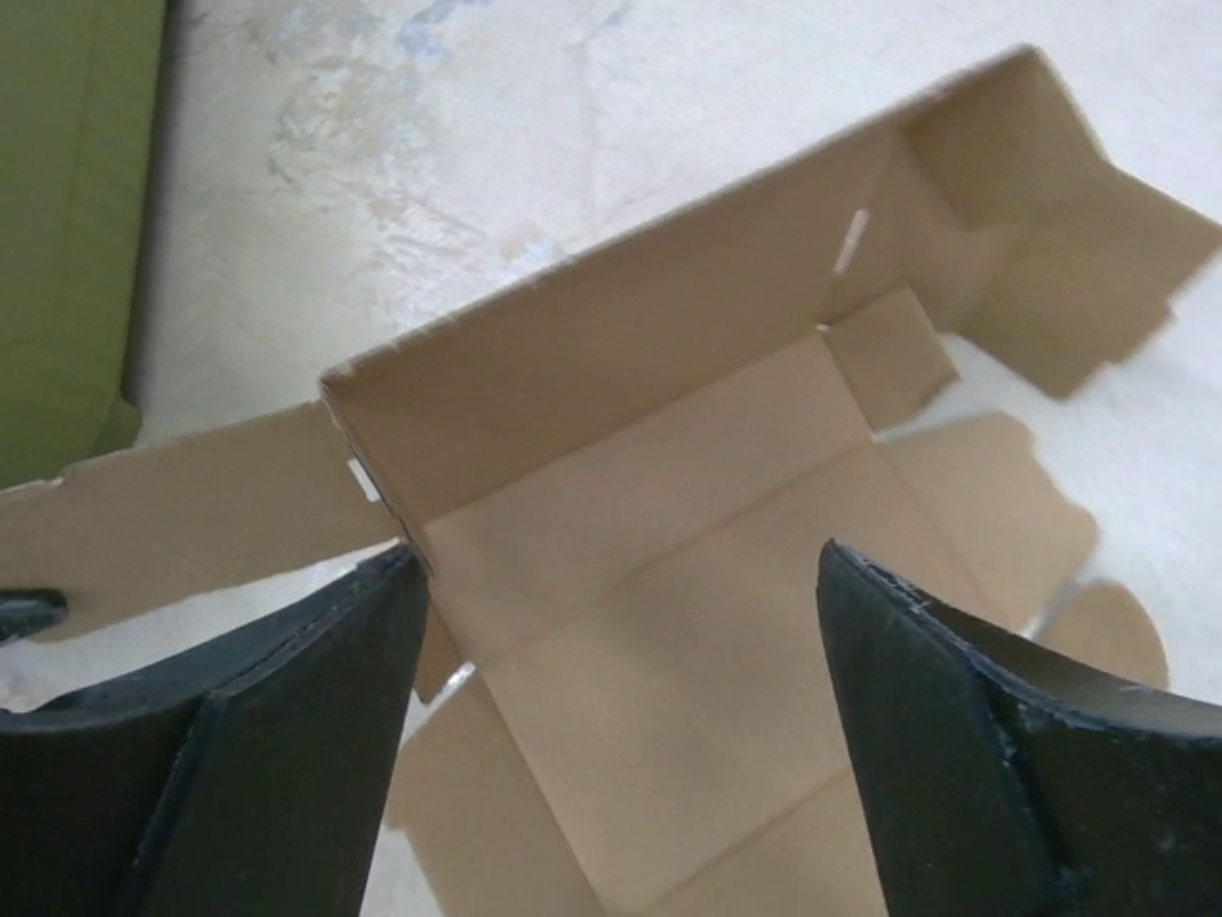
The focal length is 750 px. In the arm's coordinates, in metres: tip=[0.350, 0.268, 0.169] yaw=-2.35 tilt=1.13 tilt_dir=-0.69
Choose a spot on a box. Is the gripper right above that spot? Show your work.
Box: at (621, 449)
Spot straight below the gripper: (695, 607)
Offset right in the picture ~ -0.026 m
Offset up in the picture ~ 0.061 m
Picture right, in the arm's axes = (cos(yaw), sin(yaw)) = (cos(-2.35), sin(-2.35)) = (-0.703, -0.711)
Picture up, in the arm's axes = (-sin(yaw), cos(yaw)) = (0.711, -0.703)
Move = offset right * picture right + offset up * picture up = -0.026 * (-0.703, -0.711) + 0.061 * (0.711, -0.703) = (0.062, -0.024) m
New position = tip + move = (0.350, 0.268) + (0.062, -0.024) = (0.412, 0.244) m
Distance to move = sqrt(0.062**2 + (-0.024)**2) = 0.066 m
Lined up (within 0.02 m)? 0.066 >= 0.02, so no
